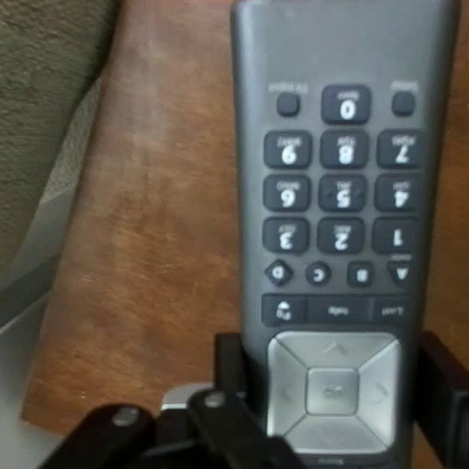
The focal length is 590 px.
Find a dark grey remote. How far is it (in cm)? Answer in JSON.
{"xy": [342, 61], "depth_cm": 13.1}
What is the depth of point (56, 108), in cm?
25.5
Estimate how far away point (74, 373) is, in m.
0.321
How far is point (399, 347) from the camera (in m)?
0.150
